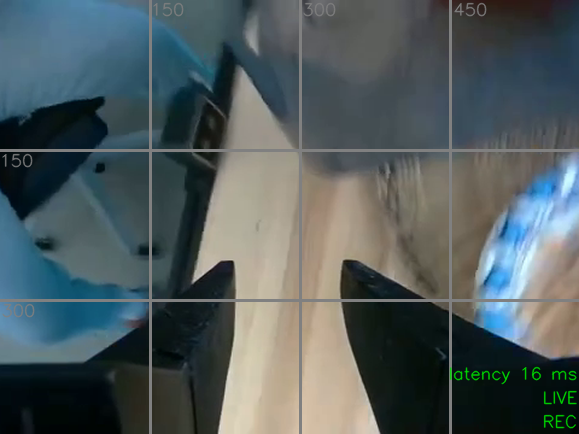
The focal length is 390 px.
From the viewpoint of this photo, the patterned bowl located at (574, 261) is 233 millimeters away.
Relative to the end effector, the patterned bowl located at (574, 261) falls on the right.
